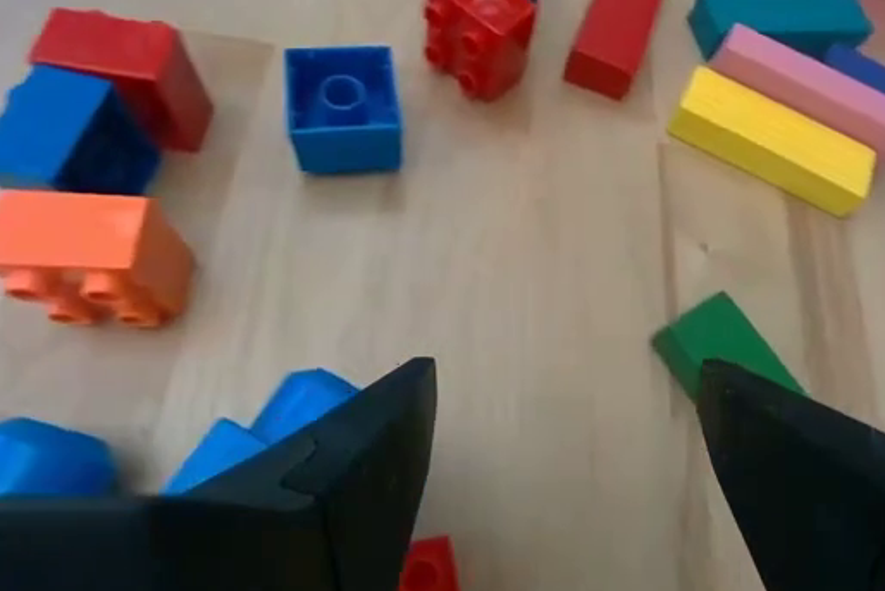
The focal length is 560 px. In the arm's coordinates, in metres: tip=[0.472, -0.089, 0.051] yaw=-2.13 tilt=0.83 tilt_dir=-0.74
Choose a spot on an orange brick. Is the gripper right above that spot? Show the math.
Orange brick: at (85, 257)
Where the gripper would land: (516, 445)
Gap right in the image ≈ -0.105 m
Gap up in the image ≈ 0.031 m
Image right, in the arm's axes = (cos(yaw), sin(yaw)) = (cos(-2.13), sin(-2.13)) = (-0.531, -0.848)
Image up, in the arm's axes = (-sin(yaw), cos(yaw)) = (0.848, -0.531)
Move = gap right × image right + gap up × image up = -0.105 × (-0.531, -0.848) + 0.031 × (0.848, -0.531) = (0.082, 0.073) m
Goal = tip + move = (0.472, -0.089) + (0.082, 0.073) = (0.554, -0.016) m
Length of the move = √(0.082² + 0.073²) = 0.110 m
Lined up (within 0.02 m)? 0.110 ≥ 0.02, so no
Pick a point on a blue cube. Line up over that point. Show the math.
Blue cube: at (341, 104)
Where the gripper would land: (516, 445)
Gap right in the image ≈ -0.059 m
Gap up in the image ≈ 0.098 m
Image right, in the arm's axes = (cos(yaw), sin(yaw)) = (cos(-2.13), sin(-2.13)) = (-0.531, -0.848)
Image up, in the arm's axes = (-sin(yaw), cos(yaw)) = (0.848, -0.531)
Move = gap right × image right + gap up × image up = -0.059 × (-0.531, -0.848) + 0.098 × (0.848, -0.531) = (0.114, -0.002) m
Goal = tip + move = (0.472, -0.089) + (0.114, -0.002) = (0.586, -0.091) m
Length of the move = √(0.114² + (-0.002)²) = 0.114 m
Lined up to begin with (within 0.02 m)? 0.114 ≥ 0.02, so no
